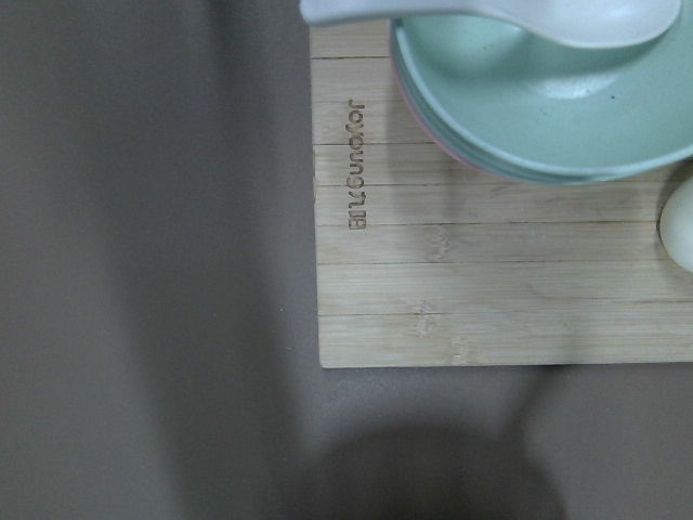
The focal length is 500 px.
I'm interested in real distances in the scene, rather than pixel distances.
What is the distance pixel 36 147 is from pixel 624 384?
1.274 ft

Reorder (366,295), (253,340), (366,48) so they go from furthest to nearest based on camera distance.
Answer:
(253,340)
(366,295)
(366,48)

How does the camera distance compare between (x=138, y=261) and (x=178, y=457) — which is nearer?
(x=138, y=261)

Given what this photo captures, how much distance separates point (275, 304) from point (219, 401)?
7.4cm

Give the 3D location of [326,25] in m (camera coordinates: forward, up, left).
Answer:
(0.176, 0.082, 0.008)

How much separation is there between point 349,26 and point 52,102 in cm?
17.6

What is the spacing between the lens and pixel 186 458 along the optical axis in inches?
12.97

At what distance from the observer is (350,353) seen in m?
0.30

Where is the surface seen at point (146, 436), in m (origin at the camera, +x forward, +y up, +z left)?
(0.326, -0.116, 0.131)

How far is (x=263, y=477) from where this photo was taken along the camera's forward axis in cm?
33.2

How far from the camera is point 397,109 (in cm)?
27.3

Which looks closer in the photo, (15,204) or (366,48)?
(366,48)

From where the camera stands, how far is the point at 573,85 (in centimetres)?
21.4

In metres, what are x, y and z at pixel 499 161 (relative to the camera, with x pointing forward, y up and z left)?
(0.176, 0.034, -0.053)

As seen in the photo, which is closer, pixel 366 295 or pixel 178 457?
pixel 366 295

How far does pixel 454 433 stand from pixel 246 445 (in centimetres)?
13.6

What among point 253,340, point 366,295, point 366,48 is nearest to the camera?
point 366,48

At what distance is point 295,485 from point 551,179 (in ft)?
0.85

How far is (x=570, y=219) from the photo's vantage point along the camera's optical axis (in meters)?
0.28

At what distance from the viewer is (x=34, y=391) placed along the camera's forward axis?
32.1 cm

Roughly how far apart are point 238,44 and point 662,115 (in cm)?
21.4

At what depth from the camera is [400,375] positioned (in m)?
0.32

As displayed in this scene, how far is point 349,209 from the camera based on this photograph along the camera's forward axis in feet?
0.93
